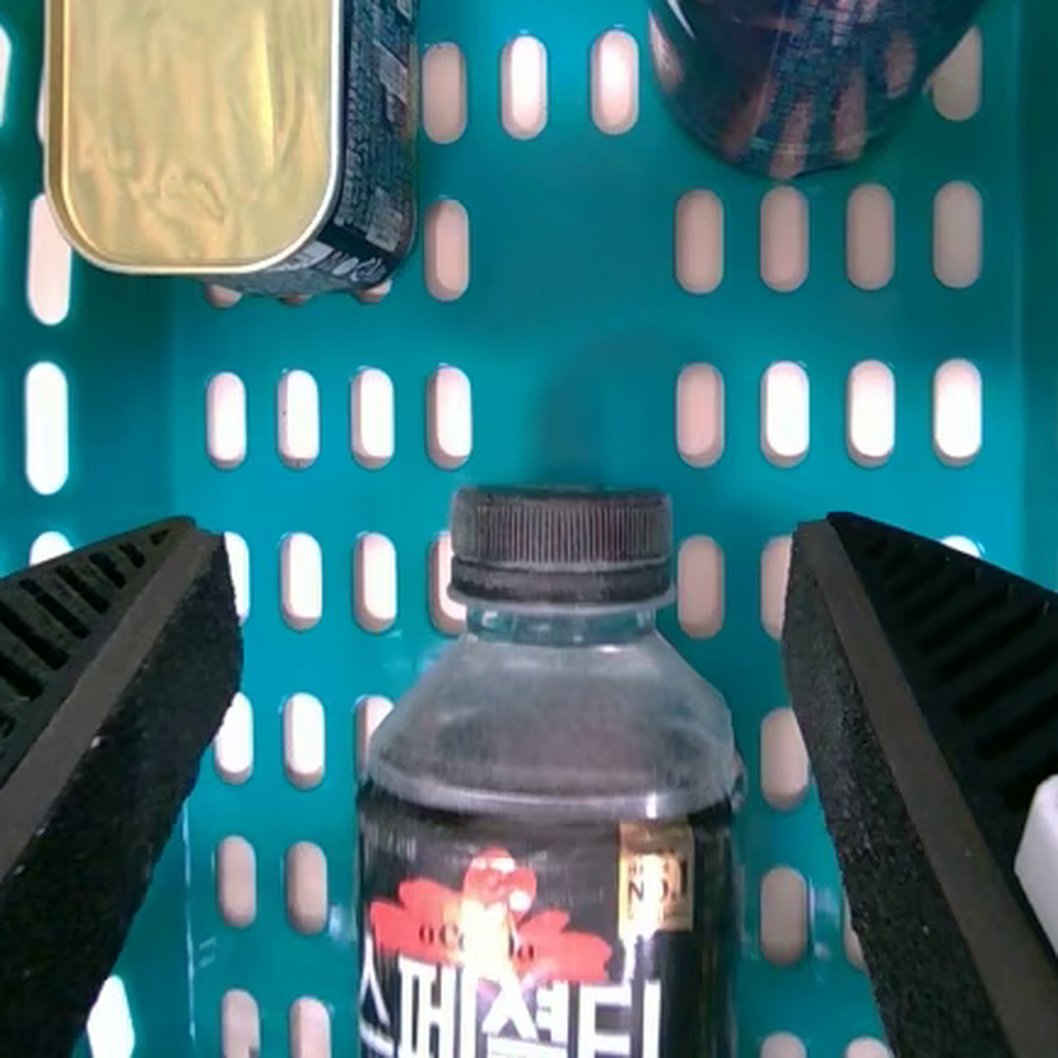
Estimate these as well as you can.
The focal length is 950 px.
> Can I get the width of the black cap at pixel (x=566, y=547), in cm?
Roughly 1.9 centimetres.
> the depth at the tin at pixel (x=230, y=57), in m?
Around 0.168 metres.
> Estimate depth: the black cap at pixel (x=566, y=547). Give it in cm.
Roughly 15.7 centimetres.
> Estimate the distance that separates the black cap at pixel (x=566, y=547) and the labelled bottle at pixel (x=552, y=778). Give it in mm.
Best guess: 37 millimetres.
